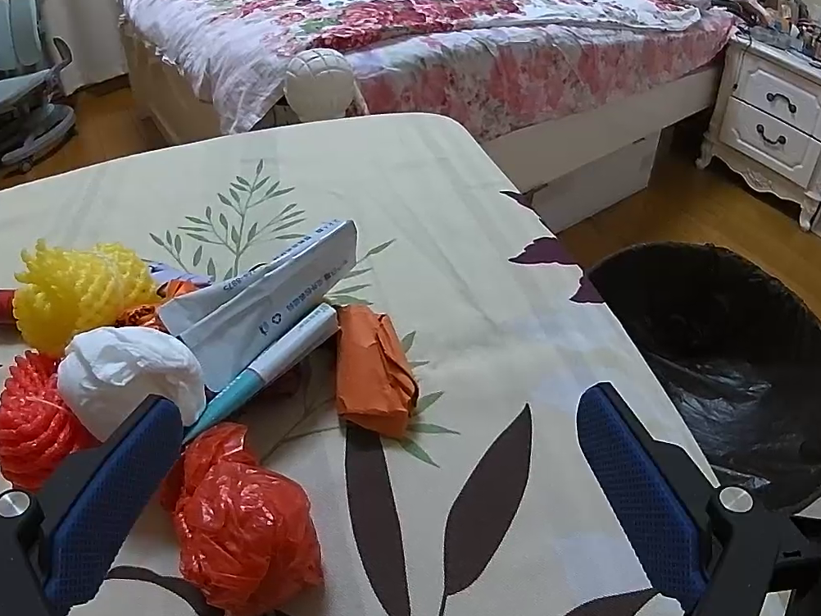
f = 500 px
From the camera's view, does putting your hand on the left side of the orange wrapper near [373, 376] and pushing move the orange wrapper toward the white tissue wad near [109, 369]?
No
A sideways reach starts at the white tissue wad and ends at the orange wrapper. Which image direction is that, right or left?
Right
